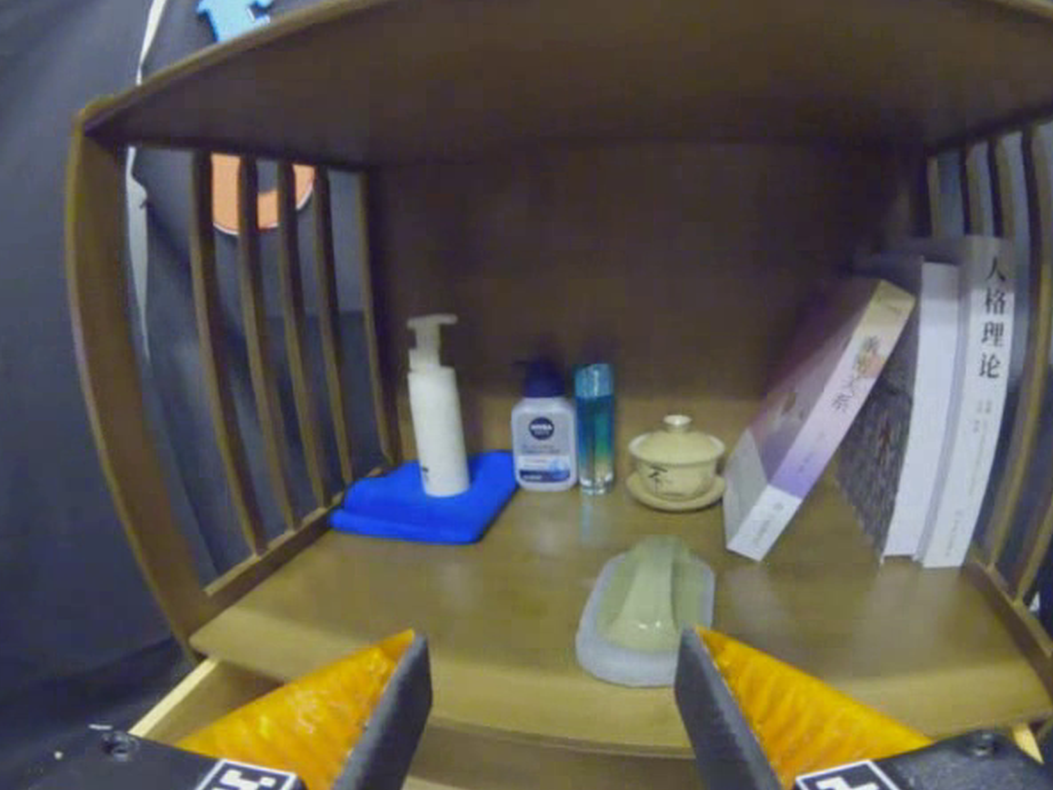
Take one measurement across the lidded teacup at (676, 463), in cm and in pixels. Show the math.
True size ≈ 7.6 cm
Edge pixels: (629, 463), (720, 463)
Apparent size = 720 − 629 = 91 px
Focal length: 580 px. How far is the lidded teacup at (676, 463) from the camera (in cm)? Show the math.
Distance = focal length × true size / apparent size = 580 × 7.6 / 91 = 48.4 cm
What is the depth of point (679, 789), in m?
0.311
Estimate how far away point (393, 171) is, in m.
0.507
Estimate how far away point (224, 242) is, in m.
0.852
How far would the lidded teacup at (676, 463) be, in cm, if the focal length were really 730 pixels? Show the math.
Distance = focal length × true size / apparent size = 730 × 7.6 / 91 = 61.0 cm
